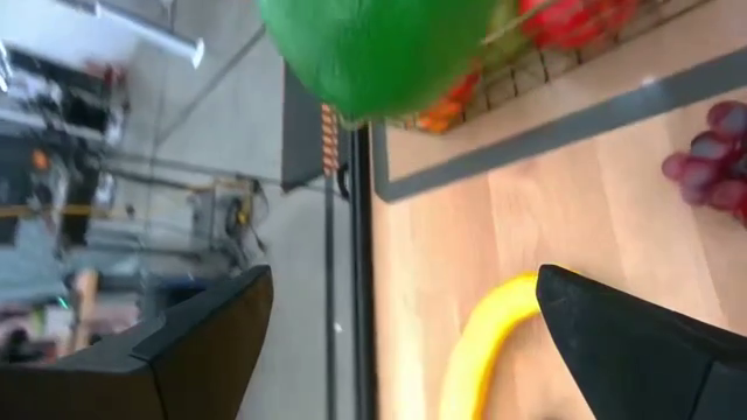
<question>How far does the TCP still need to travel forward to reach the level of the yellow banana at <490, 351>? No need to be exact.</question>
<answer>0.15 metres more.</answer>
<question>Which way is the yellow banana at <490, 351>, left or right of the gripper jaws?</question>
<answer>Easy: right.</answer>
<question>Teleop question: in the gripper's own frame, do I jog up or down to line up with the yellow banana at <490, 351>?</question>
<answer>Move down.</answer>
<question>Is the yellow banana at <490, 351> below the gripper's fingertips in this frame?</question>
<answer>Yes.</answer>
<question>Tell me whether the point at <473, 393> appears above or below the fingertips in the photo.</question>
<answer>In the photo, the point at <473, 393> is below the fingertips.</answer>
